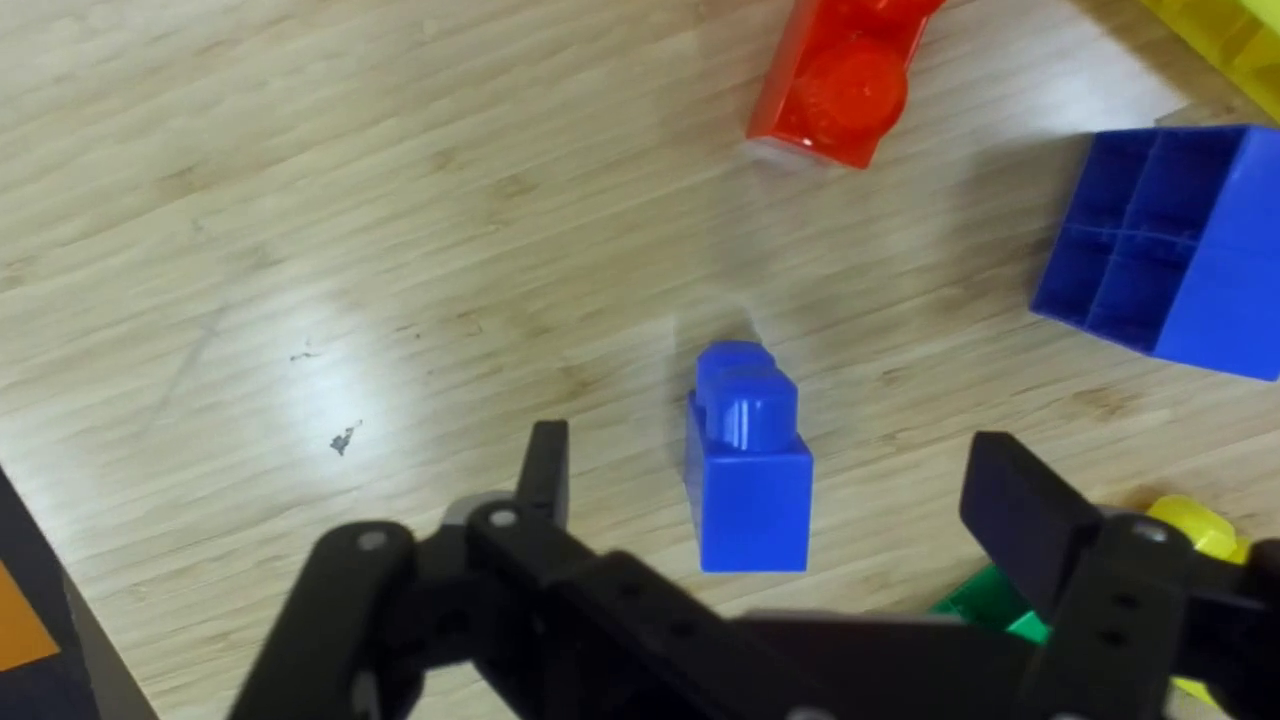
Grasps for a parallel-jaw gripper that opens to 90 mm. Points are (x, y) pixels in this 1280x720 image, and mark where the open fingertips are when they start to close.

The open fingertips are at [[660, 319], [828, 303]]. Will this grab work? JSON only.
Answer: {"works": false, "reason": "misses"}

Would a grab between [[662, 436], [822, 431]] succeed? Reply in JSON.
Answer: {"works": true}

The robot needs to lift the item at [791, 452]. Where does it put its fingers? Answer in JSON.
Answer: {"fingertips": [[661, 445], [823, 445]]}

